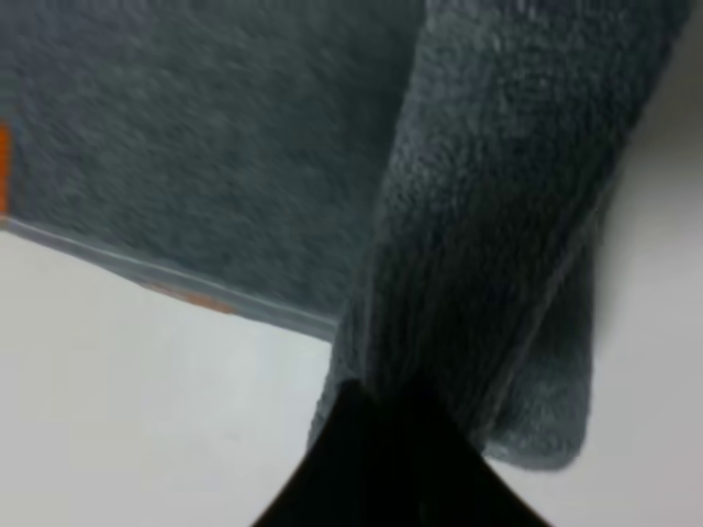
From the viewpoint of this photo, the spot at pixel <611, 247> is 205 mm away.
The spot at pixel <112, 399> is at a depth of 256 mm.
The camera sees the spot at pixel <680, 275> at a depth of 201 mm.
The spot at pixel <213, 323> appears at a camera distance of 241 mm.
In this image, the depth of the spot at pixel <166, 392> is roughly 250 mm.
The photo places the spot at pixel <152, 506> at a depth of 259 mm.
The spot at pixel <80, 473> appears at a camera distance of 267 mm.
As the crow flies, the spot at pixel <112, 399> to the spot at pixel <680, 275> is 203 mm.
